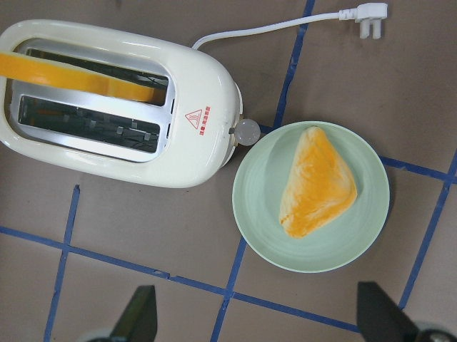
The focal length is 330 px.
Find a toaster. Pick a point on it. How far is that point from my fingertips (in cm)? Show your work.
Where the fingertips would meet: pixel (254, 290), depth ≈ 16.0 cm
Toaster: pixel (172, 140), depth ≈ 29.0 cm
Ahead = object depth − fingertip depth = 29.0 − 16.0 = 13.0 cm
Right of the fingertips ≈ -6.2 cm
Down from the fingertips ≈ -8.4 cm
Straight-line distance = √(ahead² + right² + down²) = √(13.0² + (-6.2)² + (-8.4)²) = 16.7 cm
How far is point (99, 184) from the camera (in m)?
0.465
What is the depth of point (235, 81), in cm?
43.3
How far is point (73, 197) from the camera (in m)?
0.471
